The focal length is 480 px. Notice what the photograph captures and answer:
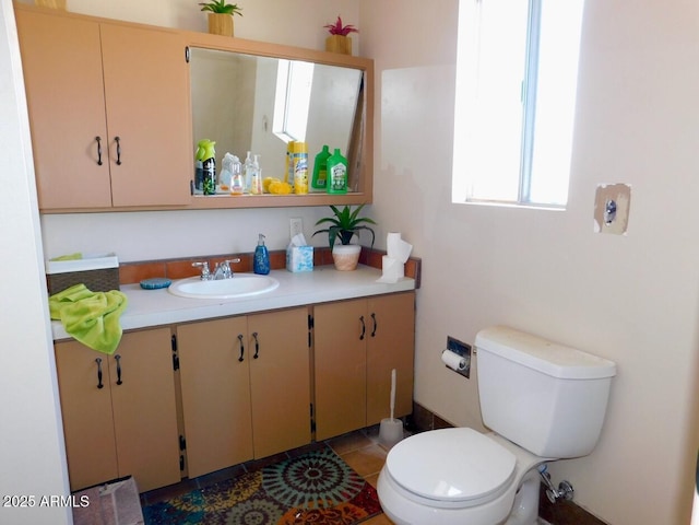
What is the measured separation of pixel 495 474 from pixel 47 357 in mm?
1315

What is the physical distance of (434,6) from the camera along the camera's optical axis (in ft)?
7.04

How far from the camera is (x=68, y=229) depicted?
2072mm

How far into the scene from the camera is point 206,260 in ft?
7.82

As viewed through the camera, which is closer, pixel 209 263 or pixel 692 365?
pixel 692 365

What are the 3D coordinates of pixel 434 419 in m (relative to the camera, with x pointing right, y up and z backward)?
(0.42, -0.78, -2.38)

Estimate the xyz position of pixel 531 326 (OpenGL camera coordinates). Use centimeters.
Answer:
(70, -24, -183)

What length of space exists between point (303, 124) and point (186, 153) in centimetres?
66

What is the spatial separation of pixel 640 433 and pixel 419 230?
4.06 feet

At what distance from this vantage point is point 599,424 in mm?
1578

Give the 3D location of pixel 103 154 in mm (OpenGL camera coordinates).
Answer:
(-978, 427, -1902)

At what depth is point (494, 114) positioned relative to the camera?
2.03 m

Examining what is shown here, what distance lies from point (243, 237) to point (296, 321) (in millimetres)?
635

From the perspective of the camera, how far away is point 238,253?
8.14 feet

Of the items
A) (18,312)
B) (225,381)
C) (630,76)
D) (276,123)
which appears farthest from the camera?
(276,123)

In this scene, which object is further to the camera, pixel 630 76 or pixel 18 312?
pixel 630 76

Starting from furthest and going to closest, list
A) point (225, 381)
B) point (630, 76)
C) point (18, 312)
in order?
point (225, 381) → point (630, 76) → point (18, 312)

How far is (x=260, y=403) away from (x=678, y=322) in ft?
5.14

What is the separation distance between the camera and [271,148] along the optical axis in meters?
2.39

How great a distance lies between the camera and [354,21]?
104 inches

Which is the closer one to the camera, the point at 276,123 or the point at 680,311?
the point at 680,311

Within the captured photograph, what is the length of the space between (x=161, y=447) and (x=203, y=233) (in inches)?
39.5

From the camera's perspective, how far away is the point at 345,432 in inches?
91.7
